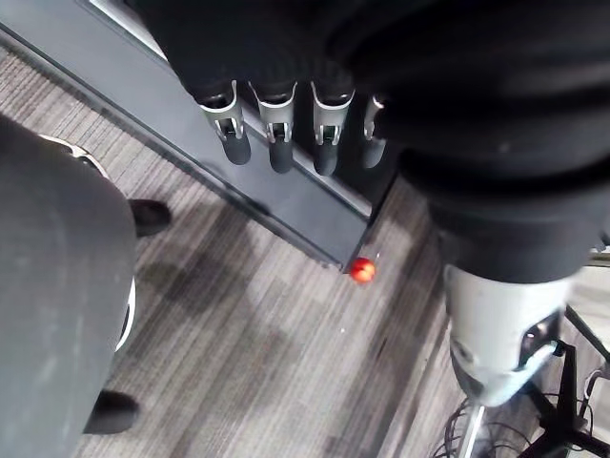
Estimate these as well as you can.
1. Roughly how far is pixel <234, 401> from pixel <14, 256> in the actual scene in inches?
about 23.1 inches
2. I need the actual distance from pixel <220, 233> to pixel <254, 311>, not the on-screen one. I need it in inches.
about 7.2 inches
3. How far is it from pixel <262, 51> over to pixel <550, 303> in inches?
about 3.7 inches
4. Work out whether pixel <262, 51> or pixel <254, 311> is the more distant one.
pixel <254, 311>
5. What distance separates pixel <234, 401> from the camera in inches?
about 23.7 inches
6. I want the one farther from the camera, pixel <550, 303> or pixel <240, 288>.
pixel <240, 288>
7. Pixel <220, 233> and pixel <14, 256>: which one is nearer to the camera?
pixel <14, 256>
